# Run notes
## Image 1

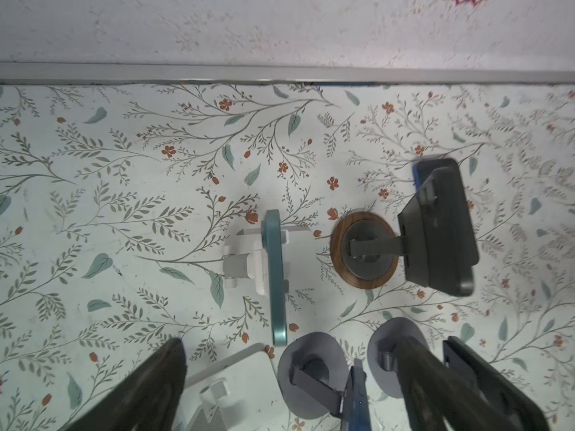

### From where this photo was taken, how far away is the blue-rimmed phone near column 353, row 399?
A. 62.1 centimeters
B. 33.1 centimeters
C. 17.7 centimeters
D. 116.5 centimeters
C

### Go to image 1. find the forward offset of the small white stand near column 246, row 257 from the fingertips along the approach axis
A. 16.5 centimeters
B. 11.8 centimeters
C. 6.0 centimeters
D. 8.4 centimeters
B

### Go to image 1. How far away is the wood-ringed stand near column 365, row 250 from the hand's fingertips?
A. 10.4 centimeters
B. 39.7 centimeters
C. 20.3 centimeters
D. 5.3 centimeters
C

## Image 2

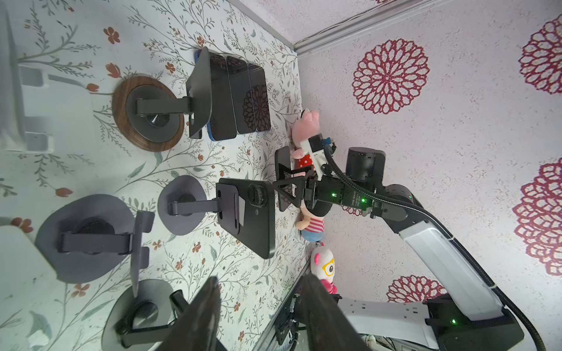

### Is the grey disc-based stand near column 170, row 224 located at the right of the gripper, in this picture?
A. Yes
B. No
B

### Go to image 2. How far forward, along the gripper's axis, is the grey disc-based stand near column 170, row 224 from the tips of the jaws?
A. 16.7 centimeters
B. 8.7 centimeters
A

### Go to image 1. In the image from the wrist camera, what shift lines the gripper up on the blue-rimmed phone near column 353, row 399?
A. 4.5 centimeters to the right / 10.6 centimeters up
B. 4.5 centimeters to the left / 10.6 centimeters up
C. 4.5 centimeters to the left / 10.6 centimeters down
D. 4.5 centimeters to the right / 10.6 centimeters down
D

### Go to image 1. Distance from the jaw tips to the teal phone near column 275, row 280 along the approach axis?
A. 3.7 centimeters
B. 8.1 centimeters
A

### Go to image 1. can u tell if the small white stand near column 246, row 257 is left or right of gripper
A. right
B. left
B

